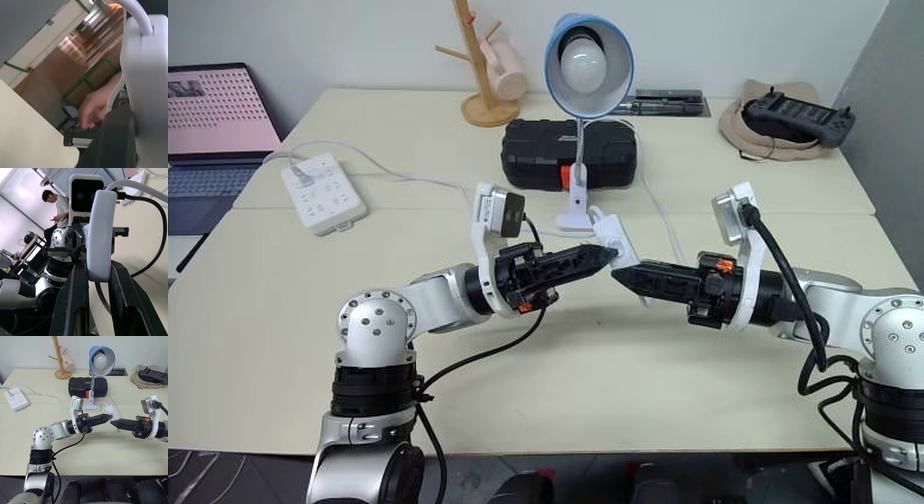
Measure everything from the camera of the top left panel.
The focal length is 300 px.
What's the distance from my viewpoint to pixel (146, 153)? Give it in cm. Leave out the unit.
10.0
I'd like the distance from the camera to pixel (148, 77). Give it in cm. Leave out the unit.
8.3
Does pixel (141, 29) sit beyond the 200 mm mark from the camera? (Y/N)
N
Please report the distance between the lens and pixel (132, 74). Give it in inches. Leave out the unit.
3.3
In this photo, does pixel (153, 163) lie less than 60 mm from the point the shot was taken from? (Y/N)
N
